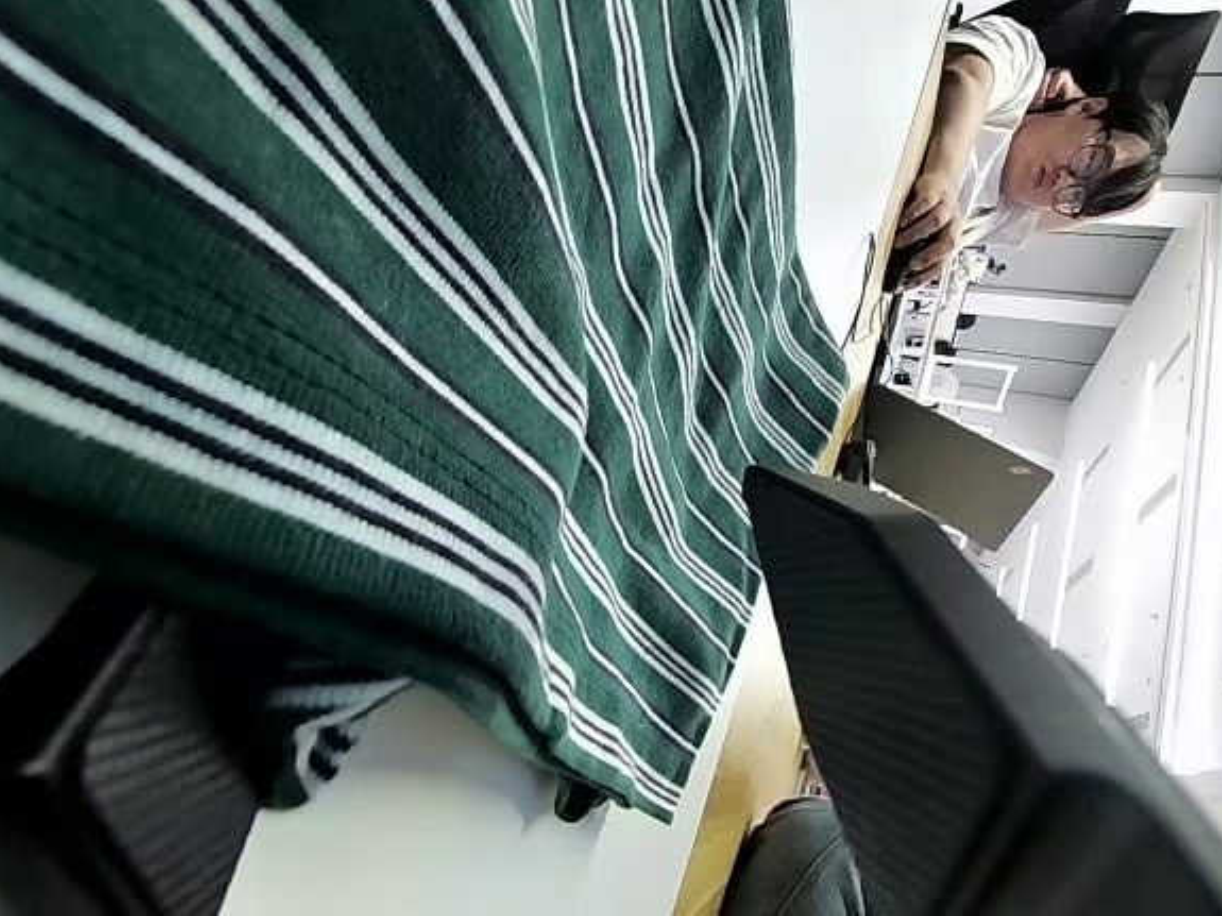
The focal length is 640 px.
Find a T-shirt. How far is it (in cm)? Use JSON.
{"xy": [1002, 39], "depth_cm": 94.2}
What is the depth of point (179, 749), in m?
0.066
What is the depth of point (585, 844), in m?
0.228
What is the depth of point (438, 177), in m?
0.079
